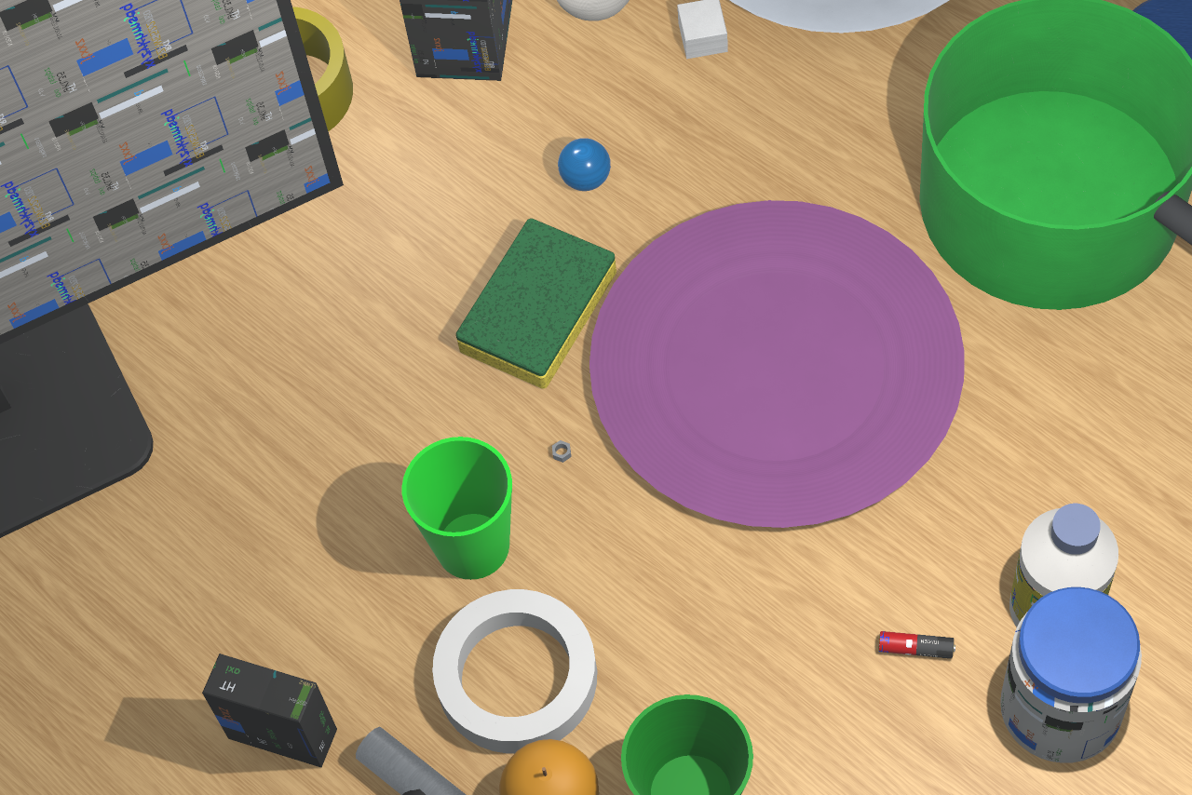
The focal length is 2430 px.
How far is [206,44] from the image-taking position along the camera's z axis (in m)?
1.54

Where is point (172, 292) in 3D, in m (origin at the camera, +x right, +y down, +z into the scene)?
(-0.318, -0.079, 1.830)

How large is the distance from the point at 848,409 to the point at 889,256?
12.7 centimetres

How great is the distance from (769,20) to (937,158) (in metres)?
0.24

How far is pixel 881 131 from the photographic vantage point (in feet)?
6.09

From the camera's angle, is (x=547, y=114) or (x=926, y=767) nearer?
(x=926, y=767)

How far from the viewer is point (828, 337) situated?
1770 millimetres

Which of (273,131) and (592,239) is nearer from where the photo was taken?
(273,131)

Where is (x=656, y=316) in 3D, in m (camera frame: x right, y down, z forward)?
(0.044, -0.060, 1.782)

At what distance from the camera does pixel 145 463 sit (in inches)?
69.27

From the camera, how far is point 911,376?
174.4 cm

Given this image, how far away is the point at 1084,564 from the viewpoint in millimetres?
1558

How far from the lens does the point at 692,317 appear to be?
178.5 cm

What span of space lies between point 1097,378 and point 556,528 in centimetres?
40.3

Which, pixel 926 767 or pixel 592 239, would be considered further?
pixel 592 239

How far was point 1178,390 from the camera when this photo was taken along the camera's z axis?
1.74m

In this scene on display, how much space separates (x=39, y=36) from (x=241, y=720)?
18.31 inches

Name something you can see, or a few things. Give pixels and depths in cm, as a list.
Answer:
- sponge [536, 303]: 177.5 cm
- block [702, 28]: 188.2 cm
